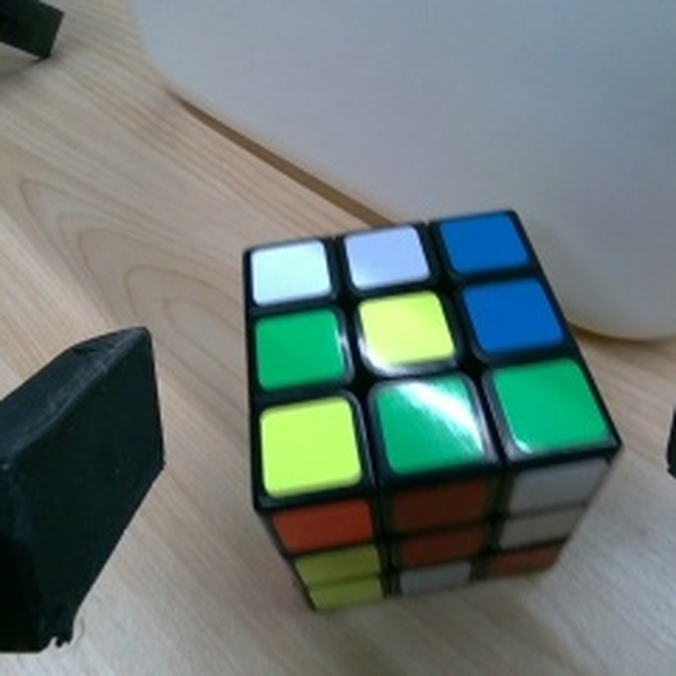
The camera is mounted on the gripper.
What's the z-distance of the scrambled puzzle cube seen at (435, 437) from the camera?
Looks like 9 cm.

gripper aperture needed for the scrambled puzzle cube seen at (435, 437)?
Just about 5 cm.

